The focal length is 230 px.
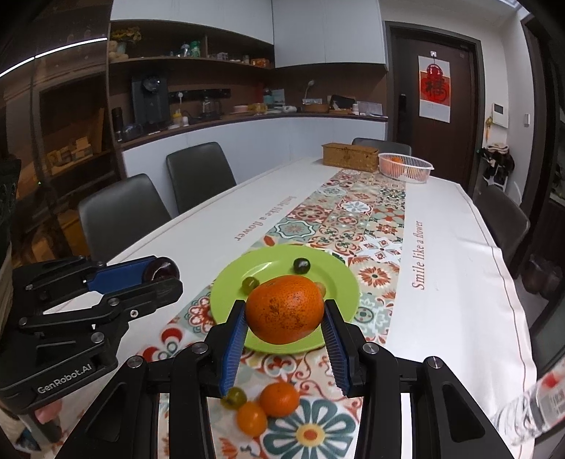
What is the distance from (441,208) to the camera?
0.604m

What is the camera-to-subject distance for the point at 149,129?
1139mm

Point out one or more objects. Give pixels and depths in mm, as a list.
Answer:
- plate (339,285): 328 mm

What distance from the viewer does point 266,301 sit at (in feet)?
0.338

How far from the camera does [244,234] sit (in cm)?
50.7

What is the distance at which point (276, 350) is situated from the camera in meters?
0.231

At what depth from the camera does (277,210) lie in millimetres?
608

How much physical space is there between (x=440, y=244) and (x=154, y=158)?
3.909 feet

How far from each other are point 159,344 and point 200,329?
6.9 centimetres

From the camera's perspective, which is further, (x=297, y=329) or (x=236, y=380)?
(x=236, y=380)

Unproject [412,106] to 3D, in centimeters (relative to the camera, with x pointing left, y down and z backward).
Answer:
(-128.0, -125.0, -171.9)

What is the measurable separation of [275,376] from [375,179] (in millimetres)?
815

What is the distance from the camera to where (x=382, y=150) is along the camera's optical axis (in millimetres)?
1114

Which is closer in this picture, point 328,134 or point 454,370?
point 454,370

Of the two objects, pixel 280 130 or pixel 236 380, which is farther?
pixel 280 130

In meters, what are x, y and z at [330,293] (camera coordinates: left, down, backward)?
(-0.072, 0.096, -0.323)

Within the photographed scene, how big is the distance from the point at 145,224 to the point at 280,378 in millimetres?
848

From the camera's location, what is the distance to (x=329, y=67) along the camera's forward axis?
166.2 centimetres
